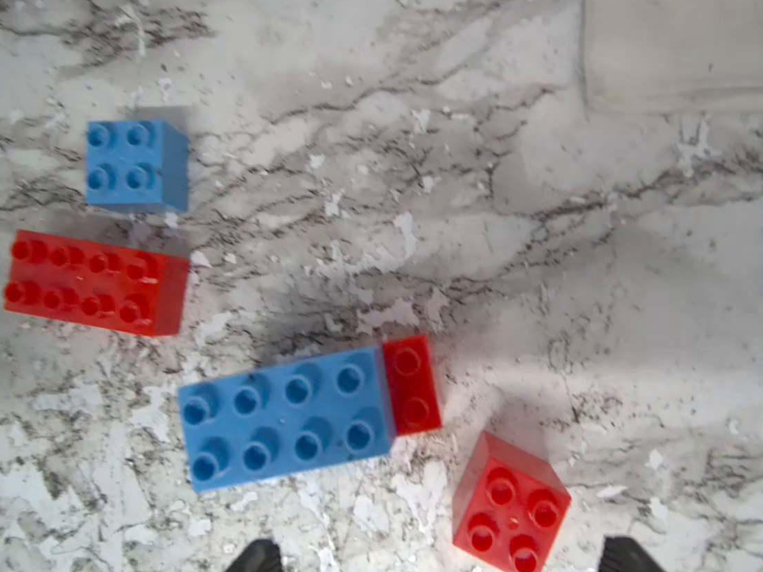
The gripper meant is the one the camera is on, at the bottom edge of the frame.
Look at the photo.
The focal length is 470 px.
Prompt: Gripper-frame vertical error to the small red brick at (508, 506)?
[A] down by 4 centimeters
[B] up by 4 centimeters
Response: [A]

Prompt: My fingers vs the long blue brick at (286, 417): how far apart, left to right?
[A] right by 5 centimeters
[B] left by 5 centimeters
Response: [B]

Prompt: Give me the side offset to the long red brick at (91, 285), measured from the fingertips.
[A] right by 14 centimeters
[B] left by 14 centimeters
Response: [B]

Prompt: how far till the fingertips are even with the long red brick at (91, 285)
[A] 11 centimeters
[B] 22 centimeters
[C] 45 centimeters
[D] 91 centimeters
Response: [A]

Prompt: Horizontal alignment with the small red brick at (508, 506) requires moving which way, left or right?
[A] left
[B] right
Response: [B]

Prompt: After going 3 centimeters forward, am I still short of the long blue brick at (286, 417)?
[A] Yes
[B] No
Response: [A]

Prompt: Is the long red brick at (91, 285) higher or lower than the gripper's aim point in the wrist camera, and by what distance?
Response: Up by 1 centimeter

